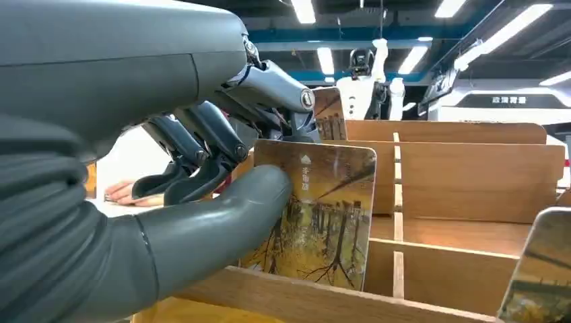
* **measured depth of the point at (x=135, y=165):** 58 cm
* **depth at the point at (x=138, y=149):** 59 cm
